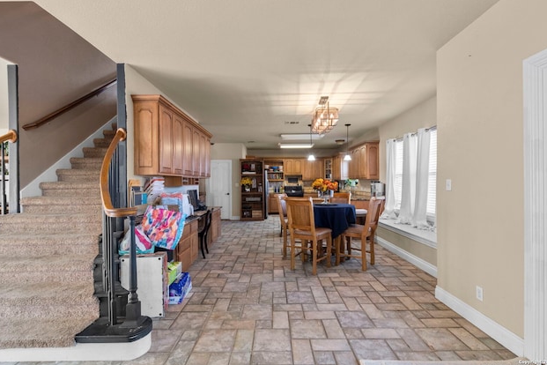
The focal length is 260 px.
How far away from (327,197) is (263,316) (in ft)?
9.17

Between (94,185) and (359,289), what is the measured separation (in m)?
3.64

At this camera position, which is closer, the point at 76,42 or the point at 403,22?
the point at 403,22

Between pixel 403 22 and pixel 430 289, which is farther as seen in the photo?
pixel 430 289

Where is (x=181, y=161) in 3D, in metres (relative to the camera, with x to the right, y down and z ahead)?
(-1.41, -0.31, 3.89)

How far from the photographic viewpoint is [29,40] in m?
3.35

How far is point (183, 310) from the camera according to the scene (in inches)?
97.9

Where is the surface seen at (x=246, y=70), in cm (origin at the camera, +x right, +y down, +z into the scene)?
(-33, -135, 310)

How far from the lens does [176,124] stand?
12.1 ft

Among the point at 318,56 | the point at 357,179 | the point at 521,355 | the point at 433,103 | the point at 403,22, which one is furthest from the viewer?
the point at 357,179

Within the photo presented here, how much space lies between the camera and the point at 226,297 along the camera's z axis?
2766 millimetres

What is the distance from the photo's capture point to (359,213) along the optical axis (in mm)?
4384

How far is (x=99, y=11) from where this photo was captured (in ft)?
6.67

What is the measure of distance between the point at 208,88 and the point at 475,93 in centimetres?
313

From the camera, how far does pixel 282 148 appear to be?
31.7 feet

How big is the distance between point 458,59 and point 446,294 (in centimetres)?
228

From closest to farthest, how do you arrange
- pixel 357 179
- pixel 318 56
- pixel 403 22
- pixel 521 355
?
pixel 521 355 → pixel 403 22 → pixel 318 56 → pixel 357 179

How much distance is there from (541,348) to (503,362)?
0.81 ft

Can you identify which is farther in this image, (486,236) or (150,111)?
(150,111)

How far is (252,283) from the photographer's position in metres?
3.15

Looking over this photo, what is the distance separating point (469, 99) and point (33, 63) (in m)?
5.10

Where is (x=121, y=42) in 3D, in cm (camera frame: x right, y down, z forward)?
(-148, -136, 249)

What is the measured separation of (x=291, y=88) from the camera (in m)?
3.64
